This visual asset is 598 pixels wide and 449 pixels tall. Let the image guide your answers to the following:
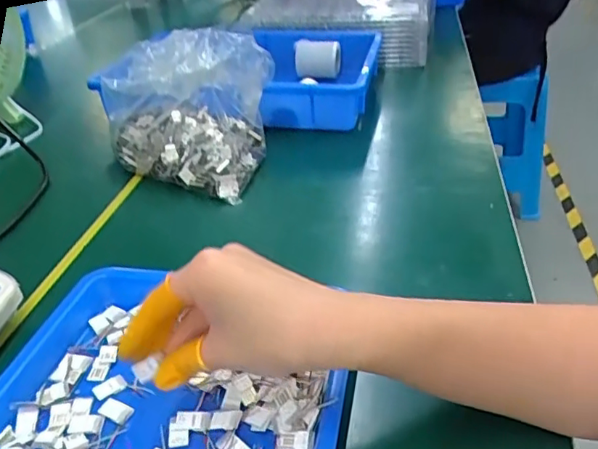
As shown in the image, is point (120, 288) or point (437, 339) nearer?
point (437, 339)

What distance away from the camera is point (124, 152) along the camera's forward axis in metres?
0.63

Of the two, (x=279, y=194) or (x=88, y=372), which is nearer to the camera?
(x=88, y=372)

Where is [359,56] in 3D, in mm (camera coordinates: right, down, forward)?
(93, -258, 851)

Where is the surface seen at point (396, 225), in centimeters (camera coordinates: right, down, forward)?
(9.0, 0.1, 51.0)

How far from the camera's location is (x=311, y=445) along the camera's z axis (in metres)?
0.31

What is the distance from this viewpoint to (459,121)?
0.71 meters

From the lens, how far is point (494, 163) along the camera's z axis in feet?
1.88

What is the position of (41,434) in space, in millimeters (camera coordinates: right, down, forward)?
(-154, 125, 332)

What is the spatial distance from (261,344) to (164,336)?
62 millimetres

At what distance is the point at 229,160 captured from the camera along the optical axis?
1.932ft

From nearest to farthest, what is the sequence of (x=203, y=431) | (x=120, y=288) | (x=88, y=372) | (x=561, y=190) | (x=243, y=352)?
(x=243, y=352) → (x=203, y=431) → (x=88, y=372) → (x=120, y=288) → (x=561, y=190)

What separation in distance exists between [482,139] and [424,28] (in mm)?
303

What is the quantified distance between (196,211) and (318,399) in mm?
309

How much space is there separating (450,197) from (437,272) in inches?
4.98

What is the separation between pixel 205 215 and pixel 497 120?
147.3 cm

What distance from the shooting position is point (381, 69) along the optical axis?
89.1 cm

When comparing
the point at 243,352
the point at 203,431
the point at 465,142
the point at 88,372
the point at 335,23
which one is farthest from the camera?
the point at 335,23

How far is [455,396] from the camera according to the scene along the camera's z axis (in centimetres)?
30.8

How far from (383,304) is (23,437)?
8.97 inches

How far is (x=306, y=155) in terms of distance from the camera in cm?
66.6

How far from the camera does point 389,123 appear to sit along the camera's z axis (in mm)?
706
